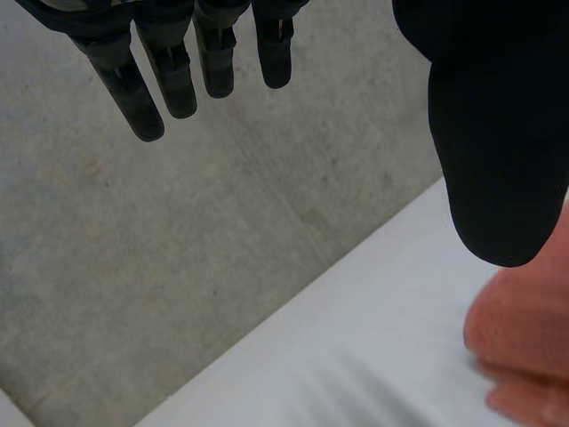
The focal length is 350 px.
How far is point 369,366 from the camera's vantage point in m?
0.350

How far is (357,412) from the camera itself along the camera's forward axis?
30.4 cm

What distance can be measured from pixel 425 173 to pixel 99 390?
76.7 cm

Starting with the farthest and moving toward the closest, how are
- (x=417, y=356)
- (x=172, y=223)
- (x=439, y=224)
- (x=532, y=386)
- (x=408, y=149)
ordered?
1. (x=408, y=149)
2. (x=172, y=223)
3. (x=439, y=224)
4. (x=417, y=356)
5. (x=532, y=386)

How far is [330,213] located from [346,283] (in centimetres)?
18.0

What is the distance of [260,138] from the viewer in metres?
0.683

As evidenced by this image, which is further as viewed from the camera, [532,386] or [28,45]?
[28,45]

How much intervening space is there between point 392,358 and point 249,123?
498 millimetres

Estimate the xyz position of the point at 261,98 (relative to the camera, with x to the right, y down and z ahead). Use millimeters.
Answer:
(-46, -232, 685)

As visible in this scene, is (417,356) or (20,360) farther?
(20,360)

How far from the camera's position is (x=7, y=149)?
581mm

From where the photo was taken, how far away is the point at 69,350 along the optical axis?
0.599 meters

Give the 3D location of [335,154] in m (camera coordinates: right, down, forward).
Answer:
(0.103, -0.128, 0.718)

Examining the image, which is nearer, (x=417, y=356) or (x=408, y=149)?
(x=417, y=356)

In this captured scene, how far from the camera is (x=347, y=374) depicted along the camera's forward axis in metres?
0.361

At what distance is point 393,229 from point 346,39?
1.338ft

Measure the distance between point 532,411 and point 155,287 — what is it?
57.2 centimetres

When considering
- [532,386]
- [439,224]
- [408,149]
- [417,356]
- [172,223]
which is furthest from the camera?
[408,149]

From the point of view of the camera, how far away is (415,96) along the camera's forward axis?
0.764m

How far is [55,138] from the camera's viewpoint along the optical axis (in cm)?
59.8

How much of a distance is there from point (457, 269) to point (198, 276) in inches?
17.36

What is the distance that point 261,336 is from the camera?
606mm

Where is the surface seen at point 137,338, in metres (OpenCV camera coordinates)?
(-0.266, 0.220, 0.624)
